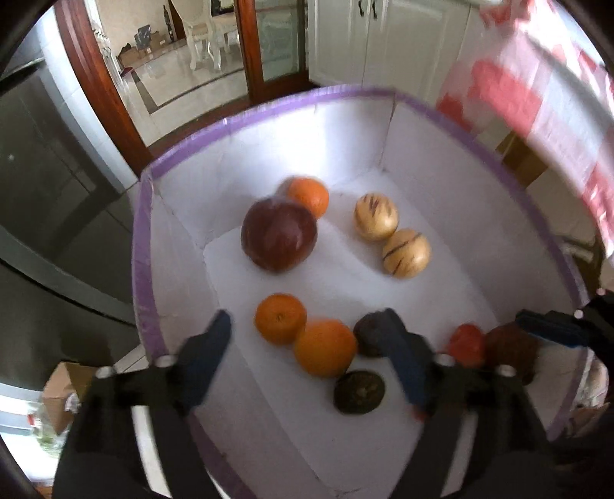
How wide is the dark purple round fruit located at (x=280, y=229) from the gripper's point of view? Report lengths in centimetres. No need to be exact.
6 centimetres
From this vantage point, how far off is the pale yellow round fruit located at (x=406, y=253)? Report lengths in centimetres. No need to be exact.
18 centimetres
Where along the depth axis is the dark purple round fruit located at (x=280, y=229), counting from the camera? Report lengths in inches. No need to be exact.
7 inches
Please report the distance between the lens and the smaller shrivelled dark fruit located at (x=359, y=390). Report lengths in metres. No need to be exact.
0.15 metres
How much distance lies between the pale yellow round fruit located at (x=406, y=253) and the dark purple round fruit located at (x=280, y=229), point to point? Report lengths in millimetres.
105 millimetres
